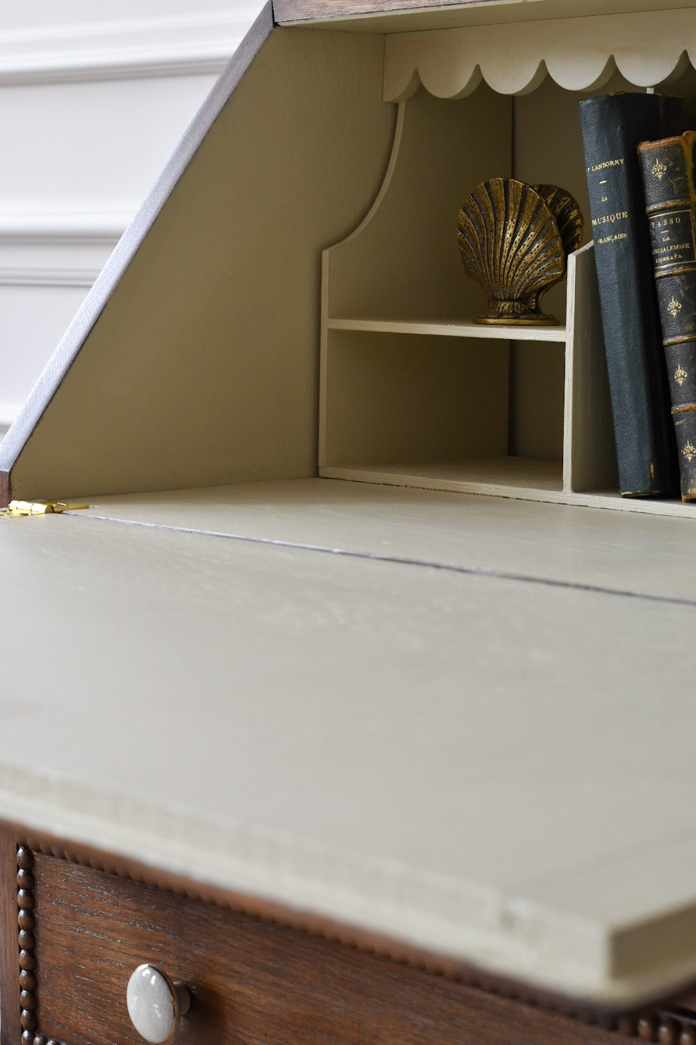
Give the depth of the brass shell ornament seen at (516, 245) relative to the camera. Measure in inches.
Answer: about 53.5 in
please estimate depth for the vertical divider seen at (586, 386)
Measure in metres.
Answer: about 1.280 m
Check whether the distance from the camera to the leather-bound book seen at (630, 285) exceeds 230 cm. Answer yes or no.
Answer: no
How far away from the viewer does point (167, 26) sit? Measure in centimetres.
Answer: about 169.8 cm
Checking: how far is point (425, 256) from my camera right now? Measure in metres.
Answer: about 1.458 m
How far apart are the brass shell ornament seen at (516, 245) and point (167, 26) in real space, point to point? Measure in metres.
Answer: about 0.483 m
